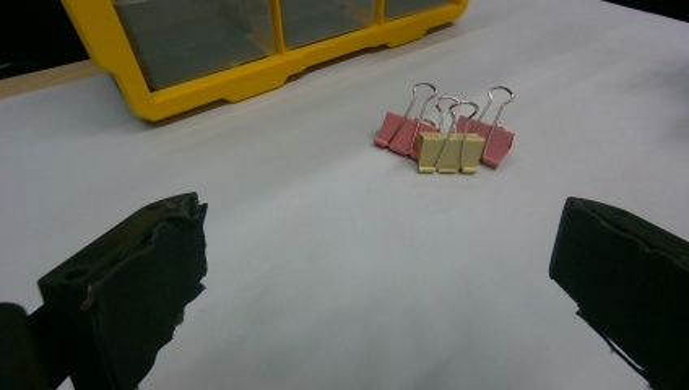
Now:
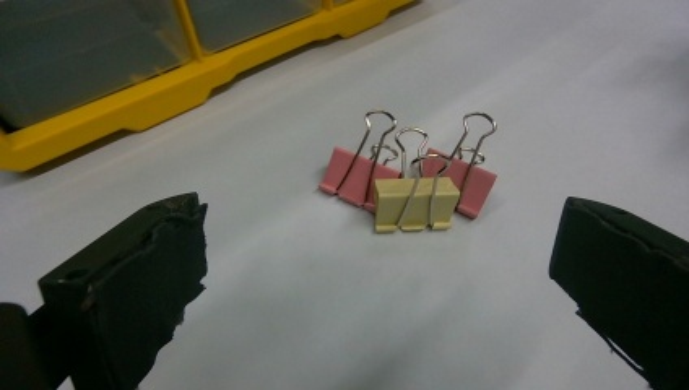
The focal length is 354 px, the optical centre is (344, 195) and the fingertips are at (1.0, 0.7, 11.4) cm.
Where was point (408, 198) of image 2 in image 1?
[445, 141]
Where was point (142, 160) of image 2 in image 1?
[235, 121]
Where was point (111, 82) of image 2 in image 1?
[215, 65]
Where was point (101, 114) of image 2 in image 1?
[210, 84]
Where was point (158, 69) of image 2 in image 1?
[249, 57]
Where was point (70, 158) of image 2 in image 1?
[185, 116]
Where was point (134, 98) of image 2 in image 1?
[232, 75]
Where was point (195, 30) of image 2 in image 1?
[283, 30]
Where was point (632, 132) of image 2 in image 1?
[634, 121]
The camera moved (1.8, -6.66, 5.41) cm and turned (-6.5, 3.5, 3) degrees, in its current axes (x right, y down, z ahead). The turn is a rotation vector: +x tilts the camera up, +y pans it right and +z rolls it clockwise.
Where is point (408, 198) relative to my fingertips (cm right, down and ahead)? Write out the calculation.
Match in image 1: (445, 141)
Lens distortion: small
Corrected for the turn = (445, 141) rotated by (6.5, -3.5, -3) degrees = (420, 95)
Parallax in y = 95 - 198 = -103 px
Pixels from centre = 95 - 195 = -100 px
Depth = (focal length * move down - pixels from centre * move ahead) / parallax = (354 * (-6.66) - (-100) * 5.41) / (-103) = (-2357.64 - (-541)) / (-103) = -1816.64 / (-103) = 17.6 cm
Right of the camera = (x - centre x) * depth / focal length = (408 - 344) * 17.6 / 354 = 3.2 cm
Down from the camera = (y - centre y) * depth / focal length = (198 - 195) * 17.6 / 354 = 0.1 cm
Offset = (right, down, depth) - fingertips = (3.2, 0.1, 17.6) - (1.0, 0.7, 11.4) = (2.2, -0.6, 6.2) cm
Between the fingers? no
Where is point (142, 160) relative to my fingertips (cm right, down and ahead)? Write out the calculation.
Match in image 1: (235, 121)
Lens distortion: small
Corrected for the turn = (235, 121) rotated by (6.5, -3.5, -3) degrees = (202, 83)
Parallax in y = 83 - 160 = -77 px
Pixels from centre = 83 - 195 = -112 px
Depth = (focal length * move down - pixels from centre * move ahead) / parallax = (354 * (-6.66) - (-112) * 5.41) / (-77) = (-2357.64 - (-605.92)) / (-77) = -1751.72 / (-77) = 22.7 cm
Right of the camera: about -13.1 cm
Down from the camera: about -2.3 cm
Offset = (right, down, depth) - fingertips = (-13.1, -2.3, 22.7) - (1.0, 0.7, 11.4) = (-14.1, -3.0, 11.3) cm
Between the fingers? no
